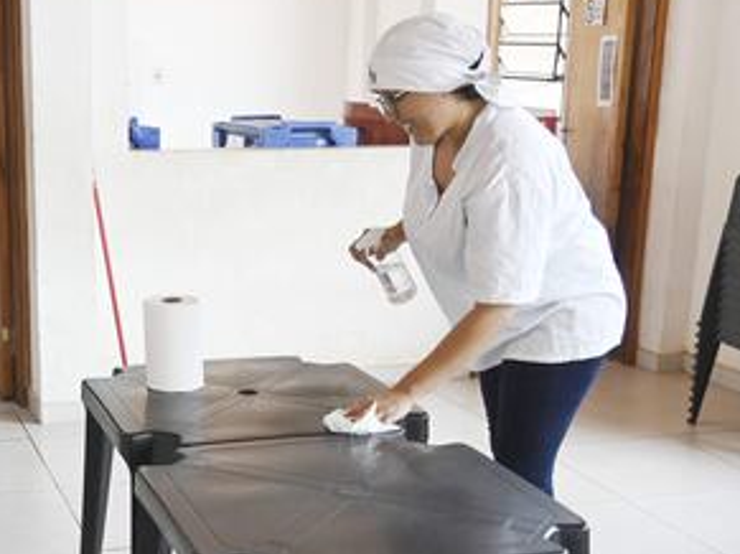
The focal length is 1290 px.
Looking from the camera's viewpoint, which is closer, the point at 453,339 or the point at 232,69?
the point at 453,339

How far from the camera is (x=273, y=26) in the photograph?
7717 millimetres

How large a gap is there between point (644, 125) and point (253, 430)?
13.7 feet

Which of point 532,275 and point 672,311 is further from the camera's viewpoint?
point 672,311

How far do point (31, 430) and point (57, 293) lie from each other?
0.55 metres

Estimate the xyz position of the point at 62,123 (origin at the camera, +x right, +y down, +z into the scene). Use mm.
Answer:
(-1179, -593, 4911)

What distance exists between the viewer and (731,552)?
4.02 meters

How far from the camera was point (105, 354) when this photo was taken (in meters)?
5.28

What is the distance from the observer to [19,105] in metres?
5.07

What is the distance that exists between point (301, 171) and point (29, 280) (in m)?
1.29

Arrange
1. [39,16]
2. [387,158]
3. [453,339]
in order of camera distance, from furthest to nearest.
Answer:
[387,158], [39,16], [453,339]

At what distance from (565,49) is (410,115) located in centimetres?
435

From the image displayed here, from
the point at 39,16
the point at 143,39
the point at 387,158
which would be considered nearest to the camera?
the point at 39,16

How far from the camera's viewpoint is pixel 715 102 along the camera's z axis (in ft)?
20.0

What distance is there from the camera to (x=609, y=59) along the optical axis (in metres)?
6.35

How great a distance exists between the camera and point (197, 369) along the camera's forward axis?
2.66 meters

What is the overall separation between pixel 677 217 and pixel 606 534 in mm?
2391

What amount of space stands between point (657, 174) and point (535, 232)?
3871 mm

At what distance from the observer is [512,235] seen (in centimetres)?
249

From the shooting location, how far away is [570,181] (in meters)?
2.74

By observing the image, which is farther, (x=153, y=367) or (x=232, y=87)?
(x=232, y=87)

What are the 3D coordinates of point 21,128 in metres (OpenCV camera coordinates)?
(-1.37, -0.59, 5.03)

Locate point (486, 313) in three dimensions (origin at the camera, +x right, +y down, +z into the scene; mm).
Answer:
(216, 73, 2497)
